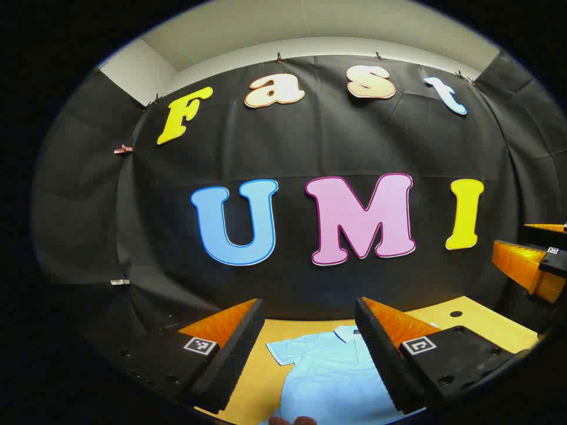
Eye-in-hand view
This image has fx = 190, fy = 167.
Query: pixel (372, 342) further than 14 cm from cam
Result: No
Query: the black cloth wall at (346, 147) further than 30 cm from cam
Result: Yes
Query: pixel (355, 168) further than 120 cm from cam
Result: No
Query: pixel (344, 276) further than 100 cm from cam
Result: No
